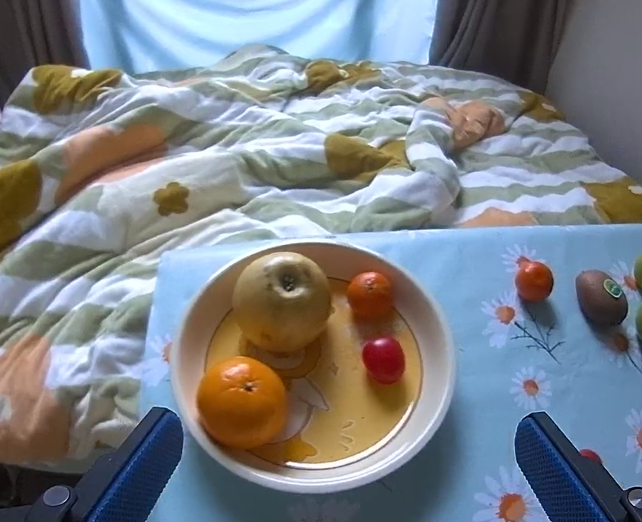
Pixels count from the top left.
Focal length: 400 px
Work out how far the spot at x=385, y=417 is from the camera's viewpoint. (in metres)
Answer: 0.258 metres
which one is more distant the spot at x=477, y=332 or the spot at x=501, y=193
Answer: the spot at x=501, y=193
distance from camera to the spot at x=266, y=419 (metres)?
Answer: 0.221 metres
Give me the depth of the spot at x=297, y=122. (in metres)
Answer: 0.802 metres
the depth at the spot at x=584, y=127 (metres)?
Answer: 1.081 metres
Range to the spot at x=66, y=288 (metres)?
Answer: 0.576 metres
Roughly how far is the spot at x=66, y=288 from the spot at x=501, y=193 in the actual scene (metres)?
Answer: 0.833 metres
